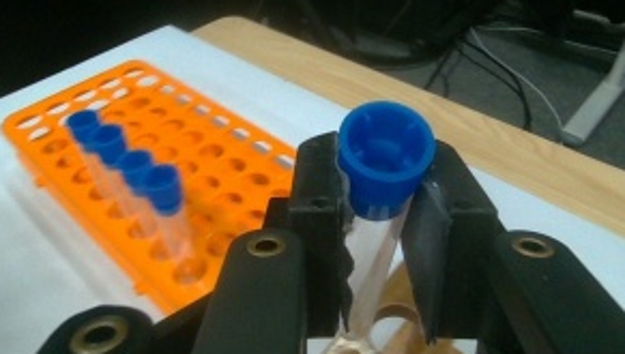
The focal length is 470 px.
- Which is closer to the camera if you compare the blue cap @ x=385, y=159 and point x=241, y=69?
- the blue cap @ x=385, y=159
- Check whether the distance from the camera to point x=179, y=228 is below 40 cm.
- yes
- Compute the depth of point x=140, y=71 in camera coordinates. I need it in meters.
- Depth: 0.406 m.
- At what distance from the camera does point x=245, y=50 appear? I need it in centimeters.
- I'd say 55.2 cm.
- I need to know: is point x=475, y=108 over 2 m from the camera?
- no
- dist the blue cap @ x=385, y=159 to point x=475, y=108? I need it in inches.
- Approximately 59.7 in.
